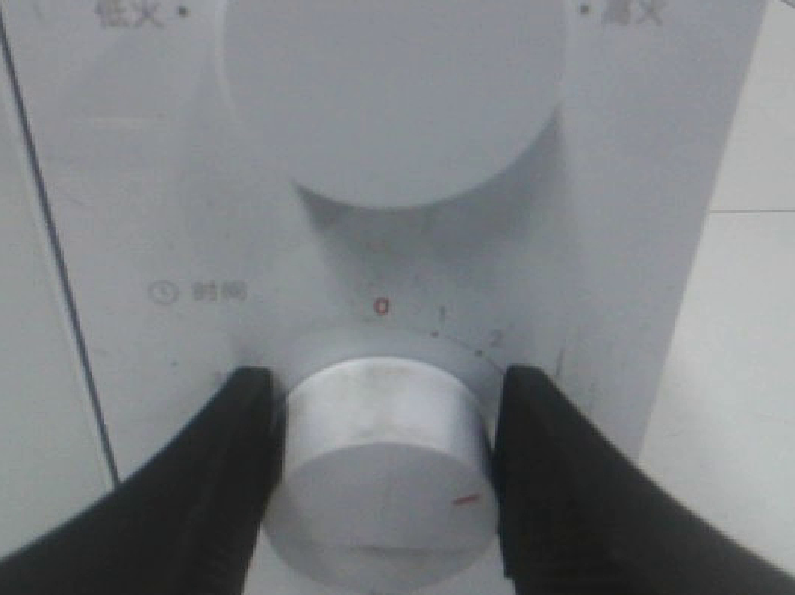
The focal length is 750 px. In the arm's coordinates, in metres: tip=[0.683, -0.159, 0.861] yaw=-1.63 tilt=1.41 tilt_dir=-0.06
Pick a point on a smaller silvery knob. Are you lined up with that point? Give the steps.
Smaller silvery knob: at (382, 488)
Going straight down, the gripper lands at: (386, 424)
Gap right in the image ≈ -0.001 m
Gap up in the image ≈ -0.012 m
Image right, in the arm's axes = (cos(yaw), sin(yaw)) = (cos(-1.63), sin(-1.63)) = (-0.059, -0.998)
Image up, in the arm's axes = (-sin(yaw), cos(yaw)) = (0.998, -0.059)
Move = gap right × image right + gap up × image up = -0.001 × (-0.059, -0.998) + (-0.012) × (0.998, -0.059) = (-0.012, 0.002) m
Goal = tip + move = (0.683, -0.159) + (-0.012, 0.002) = (0.671, -0.157) m
Length of the move = √((-0.012)² + 0.002²) = 0.012 m
Lined up (within 0.02 m)? 0.012 < 0.02, so yes
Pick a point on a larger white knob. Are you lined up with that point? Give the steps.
Larger white knob: at (392, 41)
Going straight down, the gripper lands at: (386, 424)
Gap right in the image ≈ 0.000 m
Gap up in the image ≈ -0.013 m (as if seen from straight overhead; perspective puts the point's pixel above the landing spot)
Image right, in the arm's axes = (cos(yaw), sin(yaw)) = (cos(-1.63), sin(-1.63)) = (-0.059, -0.998)
Image up, in the arm's axes = (-sin(yaw), cos(yaw)) = (0.998, -0.059)
Move = gap right × image right + gap up × image up = 0.000 × (-0.059, -0.998) + (-0.013) × (0.998, -0.059) = (-0.013, 0.001) m
Goal = tip + move = (0.683, -0.159) + (-0.013, 0.001) = (0.670, -0.158) m
Length of the move = √((-0.013)² + 0.001²) = 0.013 m
Lined up (within 0.02 m)? 0.013 < 0.02, so yes
